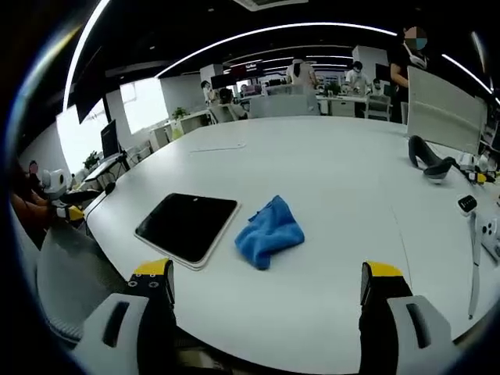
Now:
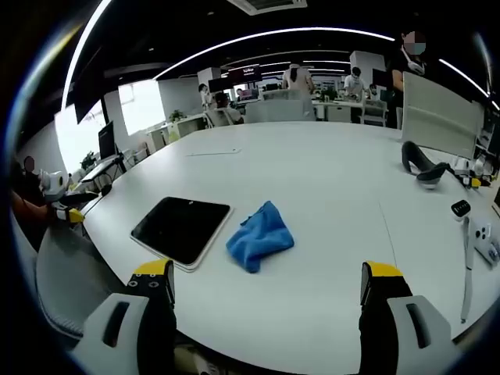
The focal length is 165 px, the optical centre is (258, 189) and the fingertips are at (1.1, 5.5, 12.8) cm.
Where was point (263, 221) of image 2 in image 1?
[272, 216]
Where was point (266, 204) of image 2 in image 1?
[275, 198]
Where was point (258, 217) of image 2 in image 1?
[267, 212]
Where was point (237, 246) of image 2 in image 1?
[247, 242]
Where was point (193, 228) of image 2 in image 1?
[199, 225]
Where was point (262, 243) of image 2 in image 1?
[273, 238]
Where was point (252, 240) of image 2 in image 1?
[262, 235]
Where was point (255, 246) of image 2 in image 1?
[265, 242]
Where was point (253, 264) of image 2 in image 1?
[263, 261]
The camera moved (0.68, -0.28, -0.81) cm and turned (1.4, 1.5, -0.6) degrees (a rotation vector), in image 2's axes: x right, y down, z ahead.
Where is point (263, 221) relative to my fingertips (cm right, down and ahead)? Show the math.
Match in image 1: (272, 216)
Lens distortion: small
Corrected for the turn = (272, 216) rotated by (-1.4, -1.5, 0.6) degrees = (267, 220)
Shift in x = 267 − 263 = 4 px, too small to triangulate
Estimated depth ≈ 26.6 cm
Right of the camera = (x − centre x) × depth ÷ focal length = (263 − 258) × 26.6 ÷ 165 = 0.8 cm
Down from the camera = (y − centre y) × depth ÷ focal length = (221 − 189) × 26.6 ÷ 165 = 5.2 cm
From the fingertips = (right, down, depth) − fingertips = (0.8, 5.2, 26.6) − (1.1, 5.5, 12.8) = (-0.3, -0.3, 13.8) cm
Between the fingers? no
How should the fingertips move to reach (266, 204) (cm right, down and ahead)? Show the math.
Match in image 1: (275, 198)
Lens distortion: small
Corrected for the turn = (275, 198) rotated by (-1.4, -1.5, 0.6) degrees = (271, 202)
Shift in x = 271 − 266 = 5 px, too small to triangulate
Estimated depth ≈ 28.1 cm
Right of the camera = (x − centre x) × depth ÷ focal length = (266 − 258) × 28.1 ÷ 165 = 1.4 cm
Down from the camera = (y − centre y) × depth ÷ focal length = (204 − 189) × 28.1 ÷ 165 = 2.6 cm
From the fingertips = (right, down, depth) − fingertips = (1.4, 2.6, 28.1) − (1.1, 5.5, 12.8) = (0.3, -2.9, 15.3) cm
Between the fingers? no
